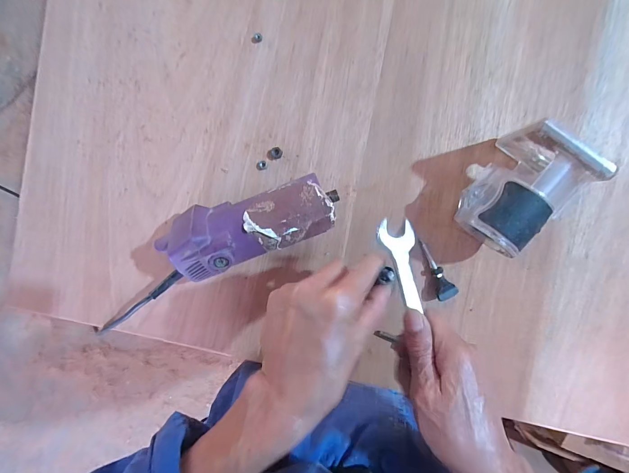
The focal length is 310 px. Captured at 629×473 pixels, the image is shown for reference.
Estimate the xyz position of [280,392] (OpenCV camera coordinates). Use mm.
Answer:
(-23, 108, 216)

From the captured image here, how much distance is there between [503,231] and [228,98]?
1.096ft

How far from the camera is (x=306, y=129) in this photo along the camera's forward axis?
0.370m

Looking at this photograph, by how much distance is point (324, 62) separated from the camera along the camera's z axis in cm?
36.5

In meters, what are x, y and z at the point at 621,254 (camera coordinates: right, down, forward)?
(0.348, 0.020, 0.353)

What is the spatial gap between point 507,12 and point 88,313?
2.001 ft

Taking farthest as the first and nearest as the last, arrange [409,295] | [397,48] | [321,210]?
[397,48]
[321,210]
[409,295]

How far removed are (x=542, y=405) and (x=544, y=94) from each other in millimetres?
357

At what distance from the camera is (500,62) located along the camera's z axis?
13.70 inches

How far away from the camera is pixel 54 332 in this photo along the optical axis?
4.276ft

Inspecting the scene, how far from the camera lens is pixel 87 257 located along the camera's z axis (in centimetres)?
39.8

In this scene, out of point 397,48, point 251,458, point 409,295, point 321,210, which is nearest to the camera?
point 251,458

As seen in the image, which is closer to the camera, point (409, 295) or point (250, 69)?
point (409, 295)

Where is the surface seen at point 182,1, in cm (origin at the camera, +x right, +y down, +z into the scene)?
(-15.8, -28.0, 37.2)

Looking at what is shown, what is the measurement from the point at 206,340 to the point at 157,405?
1.121 metres

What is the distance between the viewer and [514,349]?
14.45 inches

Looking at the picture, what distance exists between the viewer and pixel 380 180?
0.366 m

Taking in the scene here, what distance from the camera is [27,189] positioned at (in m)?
0.395

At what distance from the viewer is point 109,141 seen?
0.390 metres

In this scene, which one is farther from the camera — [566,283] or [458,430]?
[566,283]

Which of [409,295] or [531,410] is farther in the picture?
[531,410]

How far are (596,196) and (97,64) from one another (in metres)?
0.607

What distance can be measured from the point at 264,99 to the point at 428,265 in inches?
10.84
